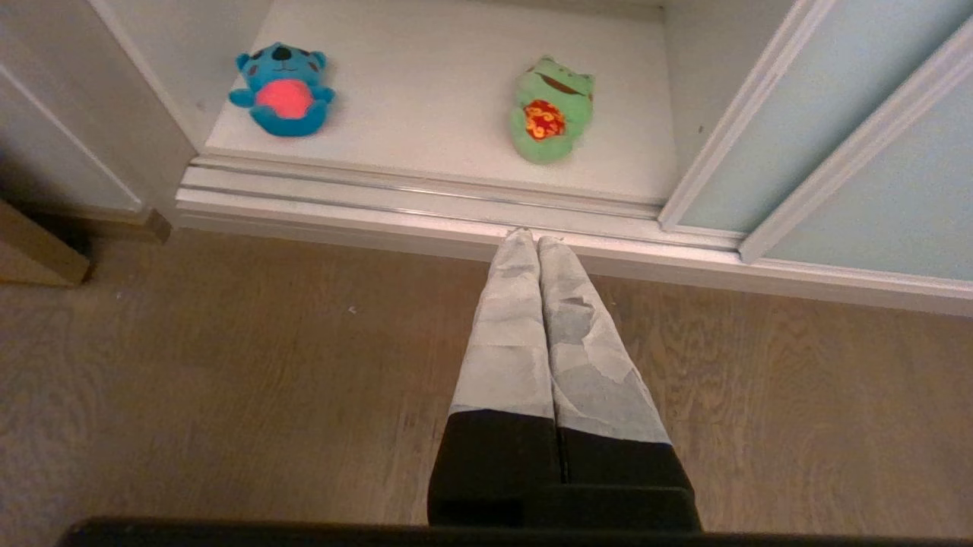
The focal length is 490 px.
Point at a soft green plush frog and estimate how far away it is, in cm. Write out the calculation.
Position in the image: (556, 92)
Edges: (526, 158), (568, 68)
Span in the image = sqrt((568 - 526)^2 + (158 - 68)^2) = 99 px
Actual span ≈ 16.2 cm
Depth = focal length * actual span / span in the image = 490 * 16.2 / 99 = 80.2 cm
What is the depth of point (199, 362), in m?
0.718
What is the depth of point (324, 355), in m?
0.734
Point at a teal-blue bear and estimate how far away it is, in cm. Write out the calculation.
Position in the image: (285, 97)
Edges: (246, 81), (331, 101)
Span in the image = sqrt((331 - 246)^2 + (101 - 81)^2) = 87 px
Actual span ≈ 13.4 cm
Depth = focal length * actual span / span in the image = 490 * 13.4 / 87 = 75.5 cm
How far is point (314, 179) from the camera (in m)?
0.785
